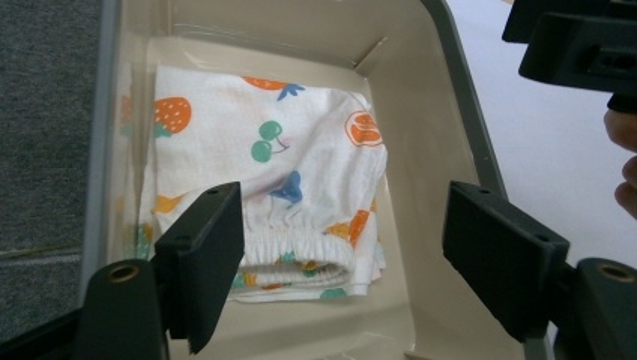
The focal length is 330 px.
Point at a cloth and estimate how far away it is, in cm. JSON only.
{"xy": [281, 137], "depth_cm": 21.6}
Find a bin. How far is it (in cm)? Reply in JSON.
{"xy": [374, 48], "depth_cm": 25.8}
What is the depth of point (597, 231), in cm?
37.7
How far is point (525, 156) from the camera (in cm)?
35.9
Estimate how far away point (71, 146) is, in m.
0.71
